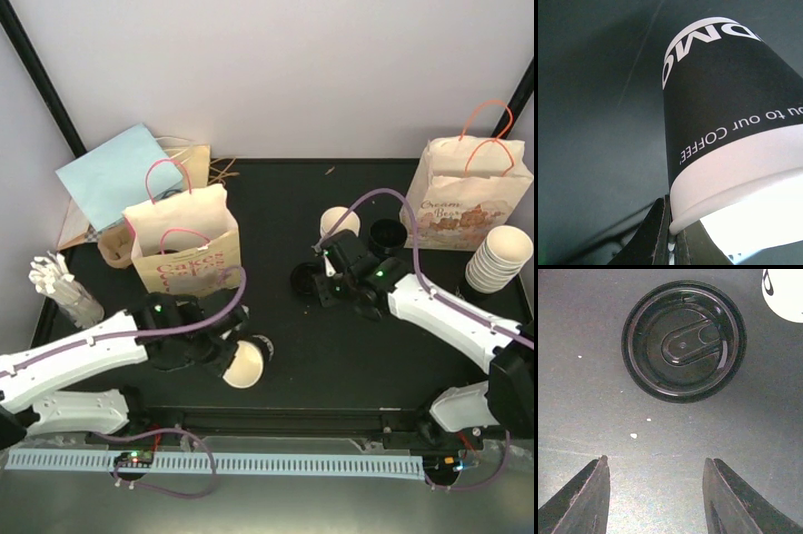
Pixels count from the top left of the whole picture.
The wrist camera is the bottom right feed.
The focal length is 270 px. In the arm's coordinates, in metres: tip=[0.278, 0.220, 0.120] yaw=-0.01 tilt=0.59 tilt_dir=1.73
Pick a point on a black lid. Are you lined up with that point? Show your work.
Black lid: at (684, 341)
Spot straight below the gripper: (671, 442)
Offset right in the picture ~ 0.011 m
Offset up in the picture ~ 0.077 m
Picture right, in the arm's axes = (cos(yaw), sin(yaw)) = (cos(-0.01), sin(-0.01)) = (1.000, -0.010)
Picture up, in the arm's axes = (-sin(yaw), cos(yaw)) = (0.010, 1.000)
Move = offset right * picture right + offset up * picture up = 0.011 * (1.000, -0.010) + 0.077 * (0.010, 1.000) = (0.012, 0.077) m
New position = tip + move = (0.278, 0.220) + (0.012, 0.077) = (0.290, 0.297) m
Distance to move = sqrt(0.012**2 + 0.077**2) = 0.078 m
Lined up (within 0.02 m)? 0.078 >= 0.02, so no
